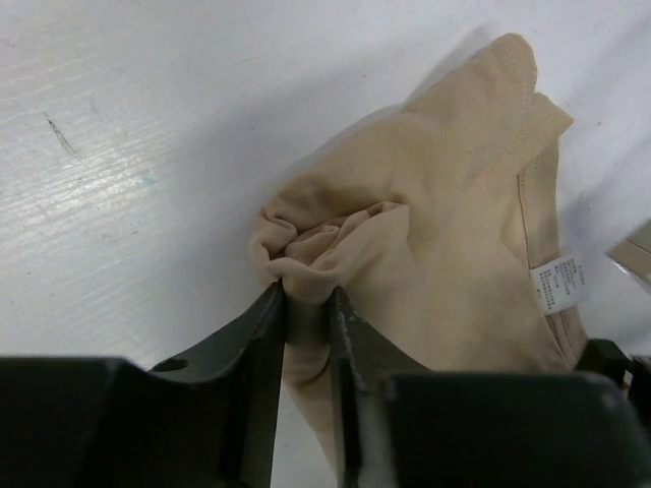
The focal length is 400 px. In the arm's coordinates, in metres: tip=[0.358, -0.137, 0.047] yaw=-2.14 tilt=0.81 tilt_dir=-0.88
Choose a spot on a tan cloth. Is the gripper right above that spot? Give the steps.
Tan cloth: at (428, 216)
Where the gripper would land: (308, 293)
Offset right in the picture ≈ 0.061 m
Offset up in the picture ≈ 0.029 m
Picture right, in the arm's axes = (cos(yaw), sin(yaw)) = (cos(-2.14), sin(-2.14)) = (-0.539, -0.842)
Picture up, in the arm's axes = (-sin(yaw), cos(yaw)) = (0.842, -0.539)
Move = offset right × picture right + offset up × picture up = 0.061 × (-0.539, -0.842) + 0.029 × (0.842, -0.539) = (-0.008, -0.067) m
Target = tip + move = (0.358, -0.137) + (-0.008, -0.067) = (0.350, -0.204) m
Distance to move = √((-0.008)² + (-0.067)²) = 0.067 m
Lined up (within 0.02 m)? 0.067 ≥ 0.02, so no
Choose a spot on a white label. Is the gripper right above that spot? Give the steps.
White label: at (559, 280)
Where the gripper would land: (308, 293)
Offset right in the picture ≈ 0.155 m
Offset up in the picture ≈ -0.008 m (measured in the arm's xy plane; from this camera angle, the point appears above the landing spot)
Picture right, in the arm's axes = (cos(yaw), sin(yaw)) = (cos(-2.14), sin(-2.14)) = (-0.539, -0.842)
Picture up, in the arm's axes = (-sin(yaw), cos(yaw)) = (0.842, -0.539)
Move = offset right × picture right + offset up × picture up = 0.155 × (-0.539, -0.842) + (-0.008) × (0.842, -0.539) = (-0.090, -0.126) m
Target = tip + move = (0.358, -0.137) + (-0.090, -0.126) = (0.268, -0.263) m
Distance to move = √((-0.090)² + (-0.126)²) = 0.155 m
Lined up (within 0.02 m)? 0.155 ≥ 0.02, so no
